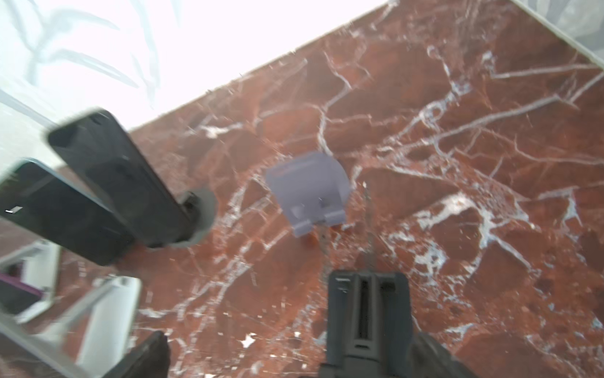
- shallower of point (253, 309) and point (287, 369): Point (287, 369)
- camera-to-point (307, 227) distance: 0.263 m
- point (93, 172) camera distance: 0.220 m
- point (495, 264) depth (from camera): 0.213 m
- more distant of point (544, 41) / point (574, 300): Point (544, 41)
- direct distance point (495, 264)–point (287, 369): 0.197 m
